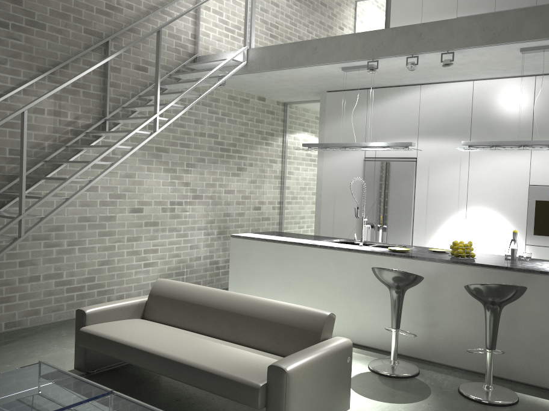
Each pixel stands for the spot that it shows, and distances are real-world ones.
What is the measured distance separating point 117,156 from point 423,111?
391 centimetres

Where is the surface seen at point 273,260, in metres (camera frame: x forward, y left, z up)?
(6.05, 0.01, -0.62)

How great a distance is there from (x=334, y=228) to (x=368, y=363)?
3055 millimetres

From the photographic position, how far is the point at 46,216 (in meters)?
4.71

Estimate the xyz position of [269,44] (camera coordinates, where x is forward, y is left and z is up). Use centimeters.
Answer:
(863, 7, 259)

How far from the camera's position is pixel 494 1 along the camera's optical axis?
27.7ft

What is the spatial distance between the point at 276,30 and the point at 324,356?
655 centimetres

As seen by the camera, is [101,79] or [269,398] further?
[101,79]

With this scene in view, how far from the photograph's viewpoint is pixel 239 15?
800cm

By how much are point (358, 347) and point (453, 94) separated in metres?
3.44

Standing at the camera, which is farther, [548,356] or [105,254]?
[105,254]

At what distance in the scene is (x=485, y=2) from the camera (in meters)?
8.53

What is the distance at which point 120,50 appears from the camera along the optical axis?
5.21 metres

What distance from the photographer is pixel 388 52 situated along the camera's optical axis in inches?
222

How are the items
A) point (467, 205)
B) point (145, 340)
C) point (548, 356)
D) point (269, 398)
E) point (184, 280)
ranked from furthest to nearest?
point (184, 280) > point (467, 205) > point (548, 356) > point (145, 340) > point (269, 398)

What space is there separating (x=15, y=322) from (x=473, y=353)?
14.7 ft

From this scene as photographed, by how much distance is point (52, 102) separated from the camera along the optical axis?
5.65 meters

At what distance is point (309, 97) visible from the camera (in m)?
8.48

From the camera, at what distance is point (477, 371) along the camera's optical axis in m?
4.73

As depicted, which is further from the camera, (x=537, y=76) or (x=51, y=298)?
(x=537, y=76)

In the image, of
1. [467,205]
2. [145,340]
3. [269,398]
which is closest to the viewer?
[269,398]

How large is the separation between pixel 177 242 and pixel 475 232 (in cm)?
384

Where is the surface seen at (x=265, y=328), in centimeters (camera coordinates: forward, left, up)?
(395, 6, -91)
